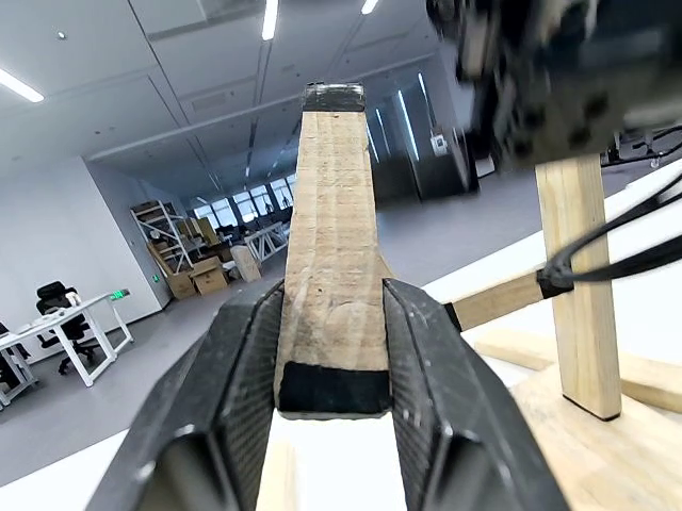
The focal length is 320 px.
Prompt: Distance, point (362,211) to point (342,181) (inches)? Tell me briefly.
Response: The estimated distance from point (342,181) to point (362,211) is 0.6 inches.

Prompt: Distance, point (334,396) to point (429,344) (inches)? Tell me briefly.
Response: The estimated distance from point (429,344) to point (334,396) is 1.1 inches.

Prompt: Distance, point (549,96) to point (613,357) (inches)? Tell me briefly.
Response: The estimated distance from point (613,357) to point (549,96) is 8.4 inches.

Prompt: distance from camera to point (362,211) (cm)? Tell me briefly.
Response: From where the picture was taken, point (362,211) is about 10.5 centimetres away.

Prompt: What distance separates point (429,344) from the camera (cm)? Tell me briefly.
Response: The distance from the camera to point (429,344) is 6.2 centimetres.

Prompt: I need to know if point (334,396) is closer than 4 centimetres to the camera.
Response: no

